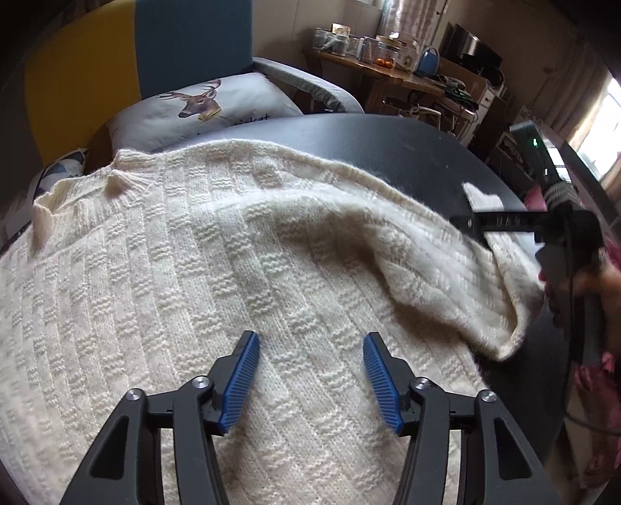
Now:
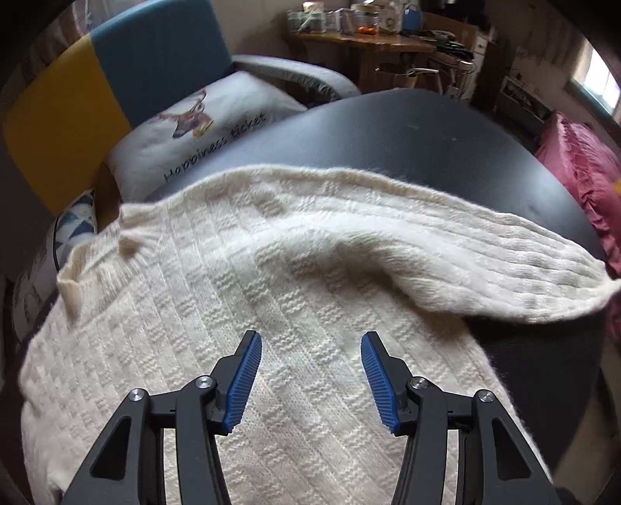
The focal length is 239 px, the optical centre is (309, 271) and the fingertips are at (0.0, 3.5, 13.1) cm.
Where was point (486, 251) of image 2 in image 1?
[468, 274]
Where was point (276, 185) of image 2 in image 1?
[278, 162]
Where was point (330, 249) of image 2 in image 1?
[321, 218]
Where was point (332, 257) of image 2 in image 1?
[322, 226]
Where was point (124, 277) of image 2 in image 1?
[102, 214]
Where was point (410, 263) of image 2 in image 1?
[391, 247]
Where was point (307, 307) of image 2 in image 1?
[289, 270]
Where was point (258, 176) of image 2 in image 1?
[263, 150]
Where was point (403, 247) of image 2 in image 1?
[389, 229]
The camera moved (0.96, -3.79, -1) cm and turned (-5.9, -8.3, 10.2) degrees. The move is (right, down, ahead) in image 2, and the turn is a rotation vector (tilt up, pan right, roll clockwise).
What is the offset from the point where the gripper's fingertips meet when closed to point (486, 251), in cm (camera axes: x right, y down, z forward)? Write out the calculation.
In image 1: (468, 274)
Lens distortion: too large to triangulate
Depth by eye ≈ 16.6 cm
Right of the camera ≈ 15.4 cm
Down from the camera ≈ -1.7 cm
From the fingertips = (right, down, depth) - fingertips = (15.4, -1.7, 16.6) - (0.0, 3.5, 13.1) = (15.4, -5.2, 3.5) cm
Would closing now pinch that exact spot? no
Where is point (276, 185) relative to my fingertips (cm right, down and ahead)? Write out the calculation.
In image 1: (278, 162)
Lens distortion: too large to triangulate
Depth by eye ≈ 19.8 cm
Right of the camera ≈ -2.9 cm
Down from the camera ≈ -7.5 cm
From the fingertips = (right, down, depth) - fingertips = (-2.9, -7.5, 19.8) - (0.0, 3.5, 13.1) = (-2.9, -11.0, 6.7) cm
Would closing now pinch that exact spot? no
